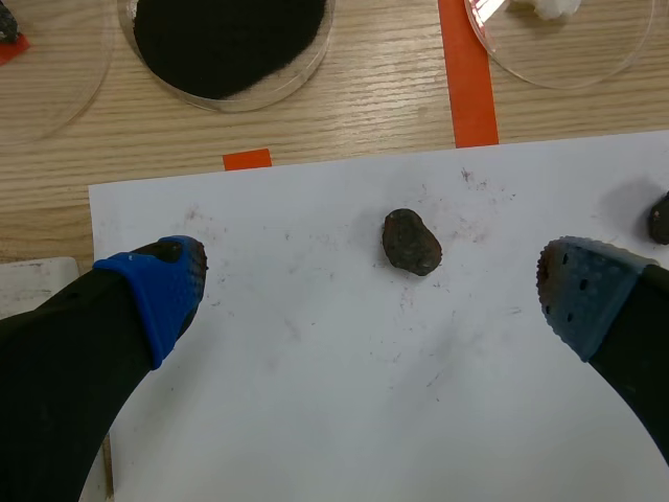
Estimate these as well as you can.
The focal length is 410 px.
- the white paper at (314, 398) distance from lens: 0.175 m
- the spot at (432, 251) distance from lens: 0.157 m
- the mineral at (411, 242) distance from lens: 0.155 m
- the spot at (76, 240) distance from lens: 0.173 m
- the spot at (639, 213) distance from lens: 0.187 m
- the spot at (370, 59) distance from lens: 0.184 m
